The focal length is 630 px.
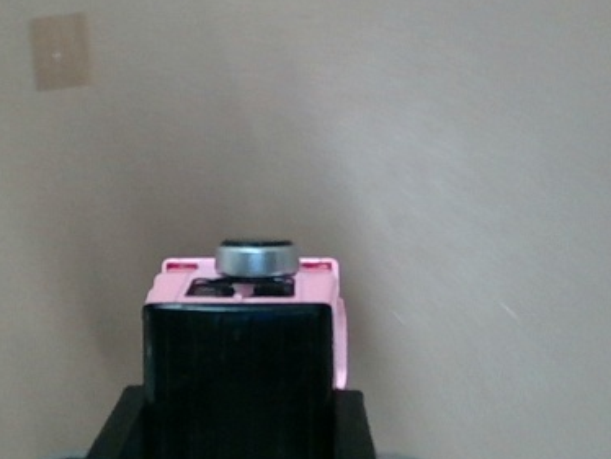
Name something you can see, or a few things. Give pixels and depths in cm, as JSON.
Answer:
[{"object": "jeep", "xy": [247, 358], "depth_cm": 14.3}]

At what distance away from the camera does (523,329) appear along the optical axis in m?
0.24

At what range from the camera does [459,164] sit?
0.24 m

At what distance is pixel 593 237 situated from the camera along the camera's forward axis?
24.1 cm

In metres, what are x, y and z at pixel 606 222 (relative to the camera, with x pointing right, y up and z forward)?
(0.113, 0.003, 0.240)

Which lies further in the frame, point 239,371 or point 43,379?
point 43,379

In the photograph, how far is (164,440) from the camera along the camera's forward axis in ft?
0.47

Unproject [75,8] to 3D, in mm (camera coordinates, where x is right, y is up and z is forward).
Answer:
(-90, 86, 239)

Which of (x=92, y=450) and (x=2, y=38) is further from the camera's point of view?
(x=2, y=38)

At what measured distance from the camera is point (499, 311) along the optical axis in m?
0.24

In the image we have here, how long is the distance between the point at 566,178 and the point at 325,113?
9.4cm

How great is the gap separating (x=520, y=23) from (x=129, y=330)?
190 millimetres

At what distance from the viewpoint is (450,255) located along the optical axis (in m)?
0.24

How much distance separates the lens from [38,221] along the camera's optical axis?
244mm

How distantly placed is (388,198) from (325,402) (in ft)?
0.37

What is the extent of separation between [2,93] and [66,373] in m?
0.11

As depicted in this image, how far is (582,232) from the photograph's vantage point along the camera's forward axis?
0.789 ft
